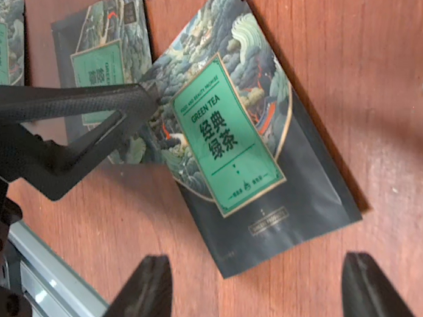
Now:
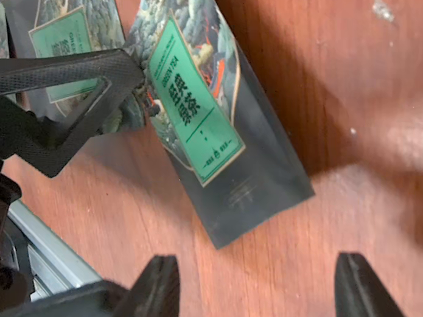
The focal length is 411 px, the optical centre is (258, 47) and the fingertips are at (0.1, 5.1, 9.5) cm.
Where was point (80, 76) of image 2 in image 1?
[97, 108]
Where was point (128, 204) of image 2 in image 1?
[146, 230]
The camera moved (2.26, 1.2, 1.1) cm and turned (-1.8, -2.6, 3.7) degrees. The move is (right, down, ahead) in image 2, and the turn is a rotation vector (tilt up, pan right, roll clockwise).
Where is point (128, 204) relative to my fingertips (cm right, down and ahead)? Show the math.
Same point in image 1: (146, 230)
Lens distortion: small
Corrected for the turn = (146, 230) rotated by (1.8, 2.6, -3.7) degrees = (178, 219)
Parallax in x = 178 - 128 = 50 px
Pixels from centre = 178 - 258 = -80 px
Depth = (focal length * move right - pixels from centre * move ahead) / parallax = (411 * 2.26 - (-80) * 1.1) / 50 = (928.86 - (-88)) / 50 = 1016.86 / 50 = 20.3 cm
Right of the camera ~ -6.5 cm
Down from the camera ~ 7.3 cm
Offset = (right, down, depth) - fingertips = (-6.5, 7.3, 20.3) - (0.1, 5.1, 9.5) = (-6.6, 2.2, 10.8) cm
Is that point where the fingertips would close? no
